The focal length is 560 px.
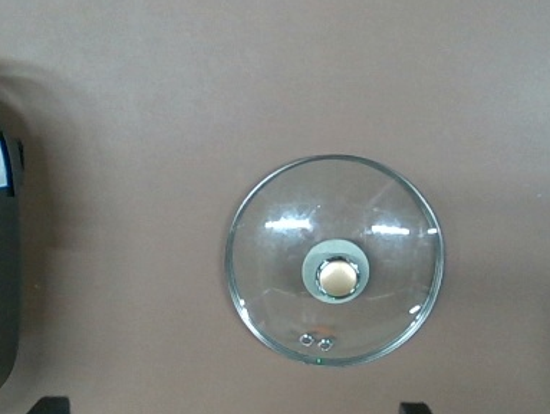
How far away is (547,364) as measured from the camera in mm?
633

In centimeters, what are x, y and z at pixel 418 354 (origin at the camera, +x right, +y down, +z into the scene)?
(16.5, 16.9, 63.6)

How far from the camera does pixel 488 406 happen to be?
64.1cm

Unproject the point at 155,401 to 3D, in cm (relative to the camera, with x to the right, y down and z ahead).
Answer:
(-14.2, 23.1, 65.2)

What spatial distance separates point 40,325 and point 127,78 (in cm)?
30.3

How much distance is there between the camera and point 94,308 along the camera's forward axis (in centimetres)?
63.8

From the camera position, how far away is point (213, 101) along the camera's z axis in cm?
60.2

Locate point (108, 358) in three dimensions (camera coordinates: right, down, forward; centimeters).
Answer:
(-19.6, 17.8, 64.6)

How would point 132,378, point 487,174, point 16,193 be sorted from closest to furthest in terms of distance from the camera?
point 16,193 → point 487,174 → point 132,378

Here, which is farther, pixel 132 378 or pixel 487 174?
pixel 132 378

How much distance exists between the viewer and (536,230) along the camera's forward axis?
612 mm

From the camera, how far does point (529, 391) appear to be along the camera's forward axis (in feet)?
2.092

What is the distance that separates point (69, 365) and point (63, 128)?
0.907ft

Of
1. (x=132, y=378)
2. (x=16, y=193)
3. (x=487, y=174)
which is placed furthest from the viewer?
(x=132, y=378)

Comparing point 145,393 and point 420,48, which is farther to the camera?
point 145,393

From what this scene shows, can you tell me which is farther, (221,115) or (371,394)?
(371,394)

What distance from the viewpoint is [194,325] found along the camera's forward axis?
2.093ft

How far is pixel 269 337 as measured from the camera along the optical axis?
2.085ft

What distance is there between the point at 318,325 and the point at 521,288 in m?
0.232

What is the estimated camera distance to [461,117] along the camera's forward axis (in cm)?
59.8

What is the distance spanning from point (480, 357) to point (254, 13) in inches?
17.97

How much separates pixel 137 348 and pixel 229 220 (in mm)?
187

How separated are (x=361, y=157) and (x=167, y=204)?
0.720ft
